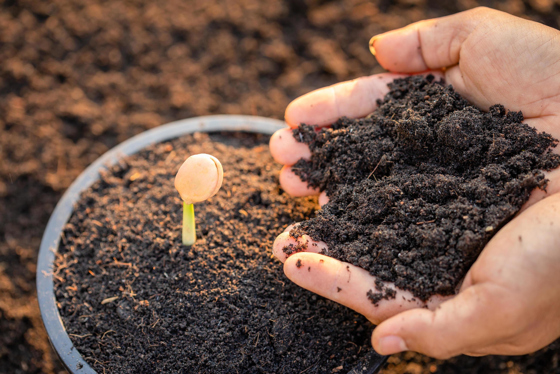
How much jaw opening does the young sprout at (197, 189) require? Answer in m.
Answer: 0.018 metres
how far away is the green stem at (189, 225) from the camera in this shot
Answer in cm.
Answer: 25.0 centimetres
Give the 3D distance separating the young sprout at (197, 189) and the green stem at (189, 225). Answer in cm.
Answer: 2.9 centimetres
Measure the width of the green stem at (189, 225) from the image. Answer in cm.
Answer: 0.6 centimetres
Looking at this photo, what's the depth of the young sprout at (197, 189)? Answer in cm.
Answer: 22.8 centimetres
